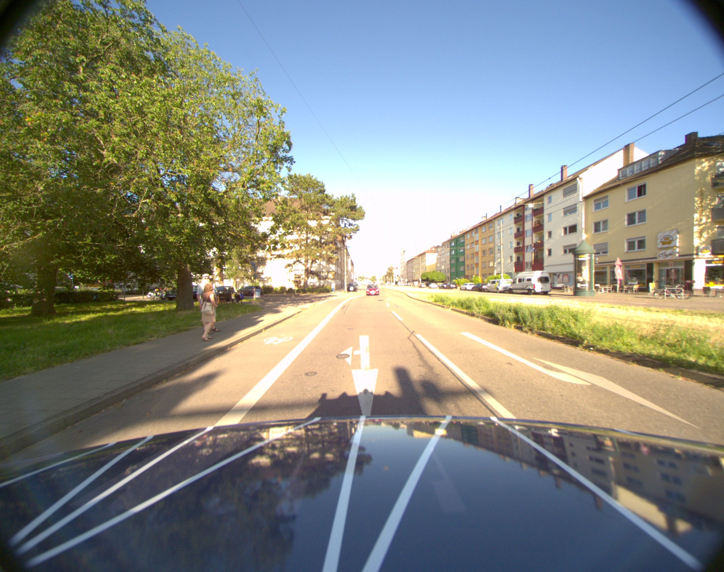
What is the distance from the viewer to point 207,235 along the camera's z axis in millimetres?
10531

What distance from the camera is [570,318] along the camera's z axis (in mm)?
6721

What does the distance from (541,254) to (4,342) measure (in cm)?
5486

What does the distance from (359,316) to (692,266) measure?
31978 mm

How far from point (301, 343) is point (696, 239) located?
36.0 metres

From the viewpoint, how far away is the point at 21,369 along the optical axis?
4.58m

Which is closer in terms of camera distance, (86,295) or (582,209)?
(86,295)

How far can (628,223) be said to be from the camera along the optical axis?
2873 centimetres

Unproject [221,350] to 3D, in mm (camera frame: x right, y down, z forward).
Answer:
(-3532, 1538, 6309)

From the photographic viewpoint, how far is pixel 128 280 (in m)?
19.0

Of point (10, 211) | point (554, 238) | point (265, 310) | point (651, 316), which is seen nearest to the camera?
point (10, 211)

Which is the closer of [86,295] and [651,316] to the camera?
[651,316]

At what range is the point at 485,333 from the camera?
7.74 meters

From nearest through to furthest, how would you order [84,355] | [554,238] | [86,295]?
[84,355], [86,295], [554,238]

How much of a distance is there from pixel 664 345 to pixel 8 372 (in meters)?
12.6

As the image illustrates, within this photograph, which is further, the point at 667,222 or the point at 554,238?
the point at 554,238

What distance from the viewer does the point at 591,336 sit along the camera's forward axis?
5716mm

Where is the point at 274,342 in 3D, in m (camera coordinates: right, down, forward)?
(-2.62, 1.59, 7.52)

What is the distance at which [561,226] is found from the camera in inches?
1476

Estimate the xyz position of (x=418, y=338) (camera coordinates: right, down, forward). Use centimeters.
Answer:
(161, 145, 738)

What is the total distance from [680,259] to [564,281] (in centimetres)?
1334

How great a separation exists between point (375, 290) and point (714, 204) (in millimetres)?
32072

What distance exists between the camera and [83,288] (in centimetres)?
2063
